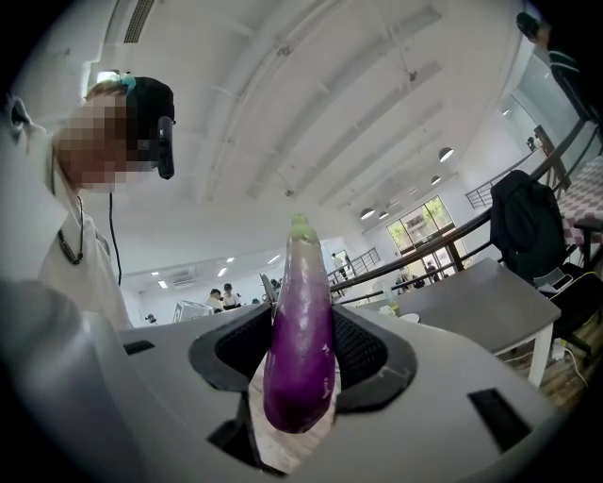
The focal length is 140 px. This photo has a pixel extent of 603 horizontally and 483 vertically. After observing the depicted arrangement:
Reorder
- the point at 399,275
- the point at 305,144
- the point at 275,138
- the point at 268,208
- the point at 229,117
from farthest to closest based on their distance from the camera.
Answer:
the point at 399,275
the point at 268,208
the point at 305,144
the point at 275,138
the point at 229,117

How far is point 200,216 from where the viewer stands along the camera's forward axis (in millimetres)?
2542

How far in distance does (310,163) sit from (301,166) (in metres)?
0.242

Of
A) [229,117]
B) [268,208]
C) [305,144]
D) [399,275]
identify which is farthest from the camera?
[399,275]

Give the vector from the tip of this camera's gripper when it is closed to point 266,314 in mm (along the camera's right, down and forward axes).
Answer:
(-17, 0, -18)

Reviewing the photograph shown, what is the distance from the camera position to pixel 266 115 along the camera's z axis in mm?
1859

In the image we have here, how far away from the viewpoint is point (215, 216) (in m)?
2.767

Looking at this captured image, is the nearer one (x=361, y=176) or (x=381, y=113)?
(x=381, y=113)

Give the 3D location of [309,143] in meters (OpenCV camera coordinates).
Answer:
(0.170, -2.057, 2.836)

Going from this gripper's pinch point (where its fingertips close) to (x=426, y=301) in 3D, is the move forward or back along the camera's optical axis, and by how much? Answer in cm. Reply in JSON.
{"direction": "forward", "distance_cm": 59.2}

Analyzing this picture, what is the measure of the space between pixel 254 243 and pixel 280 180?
173.8 cm

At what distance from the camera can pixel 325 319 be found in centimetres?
8.7

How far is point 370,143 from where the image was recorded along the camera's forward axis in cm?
337.4

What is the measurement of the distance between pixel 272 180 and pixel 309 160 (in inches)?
41.74

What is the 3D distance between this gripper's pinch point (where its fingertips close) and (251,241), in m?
3.227

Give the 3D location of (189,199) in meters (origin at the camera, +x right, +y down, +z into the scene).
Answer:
(-2.355, -0.777, 2.493)

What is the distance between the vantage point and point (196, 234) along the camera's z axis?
2381 mm

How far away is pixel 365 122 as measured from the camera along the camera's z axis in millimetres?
2669

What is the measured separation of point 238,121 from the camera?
5.274ft

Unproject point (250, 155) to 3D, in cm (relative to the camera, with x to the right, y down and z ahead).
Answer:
(-100.2, -157.7, 245.6)

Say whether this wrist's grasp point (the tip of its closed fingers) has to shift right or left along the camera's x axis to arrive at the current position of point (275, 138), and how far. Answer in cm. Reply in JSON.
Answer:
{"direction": "left", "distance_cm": 48.7}

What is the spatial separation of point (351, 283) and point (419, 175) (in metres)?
6.764

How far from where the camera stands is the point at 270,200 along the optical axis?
3.988 m

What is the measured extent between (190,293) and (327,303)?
7.755m

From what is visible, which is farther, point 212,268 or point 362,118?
point 212,268

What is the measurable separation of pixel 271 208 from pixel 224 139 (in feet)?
7.524

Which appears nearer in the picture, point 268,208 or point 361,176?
point 268,208
